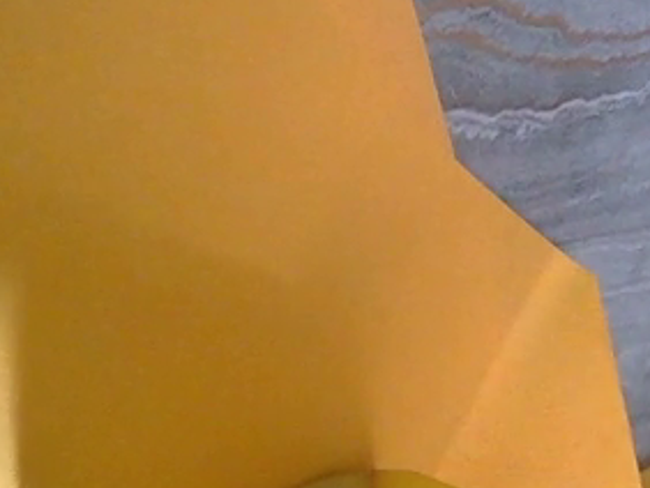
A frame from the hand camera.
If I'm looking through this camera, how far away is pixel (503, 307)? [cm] That's 9.5 cm.
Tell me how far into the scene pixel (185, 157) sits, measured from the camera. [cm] 6.8 cm.
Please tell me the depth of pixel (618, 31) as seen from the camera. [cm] Around 9.4 cm.
